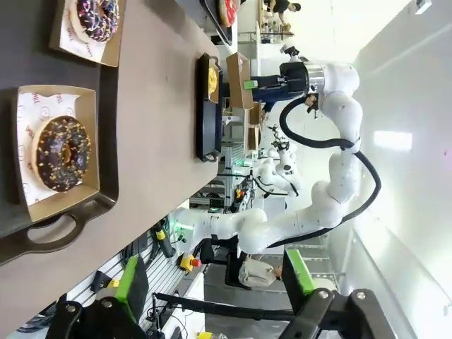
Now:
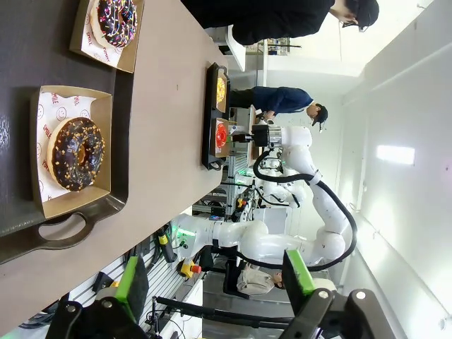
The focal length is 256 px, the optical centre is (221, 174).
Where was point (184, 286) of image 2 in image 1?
[185, 280]
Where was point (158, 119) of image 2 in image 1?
[148, 113]
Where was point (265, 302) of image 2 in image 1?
[267, 293]
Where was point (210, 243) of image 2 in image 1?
[209, 236]
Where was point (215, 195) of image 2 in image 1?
[213, 187]
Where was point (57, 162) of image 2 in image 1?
[41, 164]
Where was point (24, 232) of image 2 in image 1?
[12, 236]
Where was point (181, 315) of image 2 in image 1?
[183, 310]
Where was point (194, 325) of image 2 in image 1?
[196, 319]
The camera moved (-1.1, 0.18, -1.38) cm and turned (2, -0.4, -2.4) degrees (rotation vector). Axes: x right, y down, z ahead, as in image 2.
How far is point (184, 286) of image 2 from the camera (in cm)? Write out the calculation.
Match in image 1: (185, 280)
Lens distortion: too large to triangulate
Estimated depth ≈ 122.8 cm
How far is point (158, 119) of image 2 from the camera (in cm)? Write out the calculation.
Match in image 1: (148, 113)
Lens distortion: small
Corrected for the turn = (148, 113) rotated by (-2, 0.4, 2.4) degrees = (153, 120)
Parallax in x = 153 - 158 = -5 px, too small to triangulate
Estimated depth ≈ 56.9 cm
